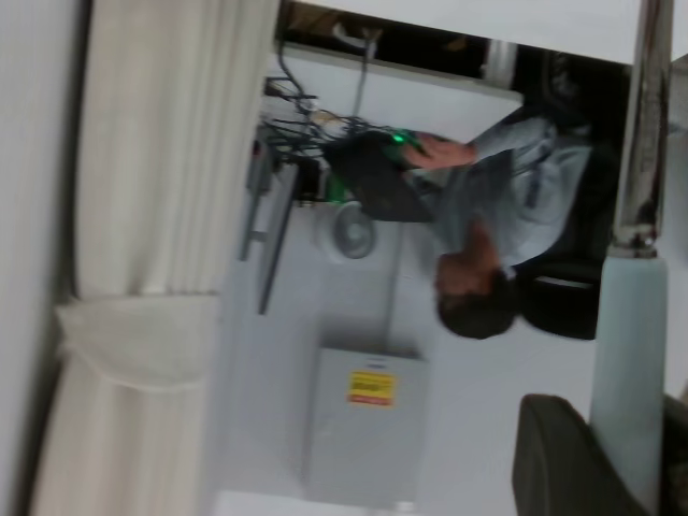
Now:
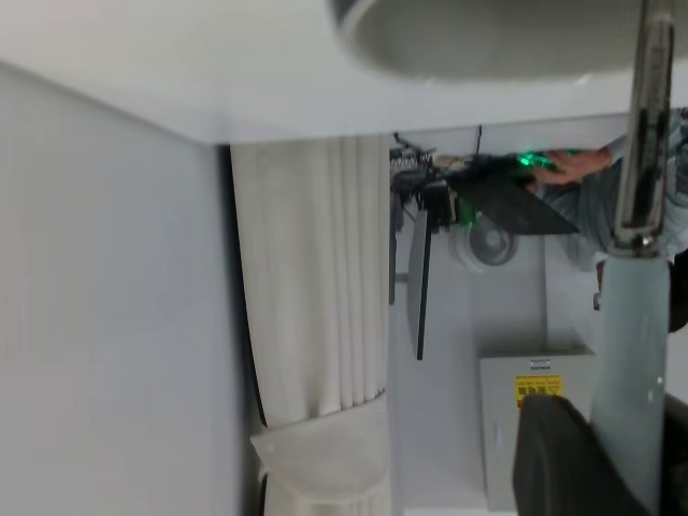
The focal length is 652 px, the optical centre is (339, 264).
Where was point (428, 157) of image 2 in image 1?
[308, 103]
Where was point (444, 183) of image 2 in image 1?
[318, 152]
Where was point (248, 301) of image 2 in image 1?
[84, 152]
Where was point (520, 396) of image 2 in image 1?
[353, 390]
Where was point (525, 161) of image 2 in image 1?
[397, 138]
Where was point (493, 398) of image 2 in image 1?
[326, 388]
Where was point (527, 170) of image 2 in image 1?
[398, 148]
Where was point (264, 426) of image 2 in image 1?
[75, 297]
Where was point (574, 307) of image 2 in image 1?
[416, 313]
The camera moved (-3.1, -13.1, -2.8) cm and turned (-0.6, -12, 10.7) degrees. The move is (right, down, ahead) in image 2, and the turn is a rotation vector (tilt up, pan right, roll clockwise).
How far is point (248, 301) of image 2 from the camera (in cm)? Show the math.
Match in image 1: (84, 152)
Lens distortion: small
Without the rotation = (84, 152) rotated by (0.6, 12, -10.7) degrees = (215, 186)
Shift in y = 186 - 301 = -115 px
Pixels from centre = 186 - 264 = -78 px
Depth = (focal length · move down - pixels from centre · move ahead) / shift = (652 · (-13.1) - (-78) · (-2.8)) / (-115) = (-8541.2 - 218.4) / (-115) = -8759.6 / (-115) = 76.2 cm
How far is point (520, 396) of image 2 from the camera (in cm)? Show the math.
Match in image 1: (353, 390)
Lens distortion: small
Without the rotation = (353, 390) rotated by (0.6, 12, -10.7) degrees = (515, 369)
Shift in y = 369 - 396 = -27 px
Pixels from centre = 369 - 264 = 105 px
Depth = (focal length · move down - pixels from centre · move ahead) / shift = (652 · (-13.1) - 105 · (-2.8)) / (-27) = (-8541.2 - (-294)) / (-27) = -8247.2 / (-27) = 305.5 cm
